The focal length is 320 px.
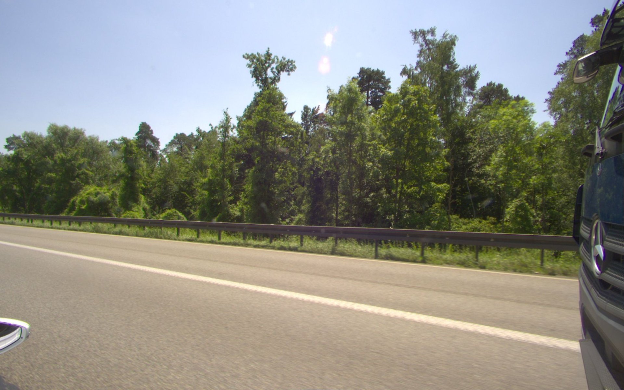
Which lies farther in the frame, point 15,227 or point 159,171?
point 159,171

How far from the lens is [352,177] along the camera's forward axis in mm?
22884

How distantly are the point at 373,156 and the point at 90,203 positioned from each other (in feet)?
103

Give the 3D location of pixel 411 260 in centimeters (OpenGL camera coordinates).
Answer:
(261, -149, -838)

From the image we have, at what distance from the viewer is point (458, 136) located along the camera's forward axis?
2935 centimetres

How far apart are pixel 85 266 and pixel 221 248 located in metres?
3.81

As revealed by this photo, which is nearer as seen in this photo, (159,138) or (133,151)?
(133,151)

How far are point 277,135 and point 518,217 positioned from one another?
1705 cm

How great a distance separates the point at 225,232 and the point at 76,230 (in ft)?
30.7

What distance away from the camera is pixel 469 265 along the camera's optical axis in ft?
26.2

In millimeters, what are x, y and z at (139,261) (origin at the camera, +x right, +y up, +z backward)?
(-4490, -1511, -8309)

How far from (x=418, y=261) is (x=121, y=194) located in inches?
1482

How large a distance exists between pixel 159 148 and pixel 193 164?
1301 inches

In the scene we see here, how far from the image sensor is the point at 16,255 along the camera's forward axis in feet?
30.0

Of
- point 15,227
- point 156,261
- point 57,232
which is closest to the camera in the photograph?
point 156,261

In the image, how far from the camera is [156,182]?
45.0 meters

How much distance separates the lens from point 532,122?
17479 millimetres

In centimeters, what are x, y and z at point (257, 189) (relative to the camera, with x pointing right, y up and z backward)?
(-414, 84, -2414)

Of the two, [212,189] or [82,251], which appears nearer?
[82,251]

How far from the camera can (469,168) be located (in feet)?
86.7

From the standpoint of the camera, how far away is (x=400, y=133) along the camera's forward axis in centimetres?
1861

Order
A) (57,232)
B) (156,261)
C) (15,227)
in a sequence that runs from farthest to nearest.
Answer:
1. (15,227)
2. (57,232)
3. (156,261)

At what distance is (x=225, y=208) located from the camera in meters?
27.4
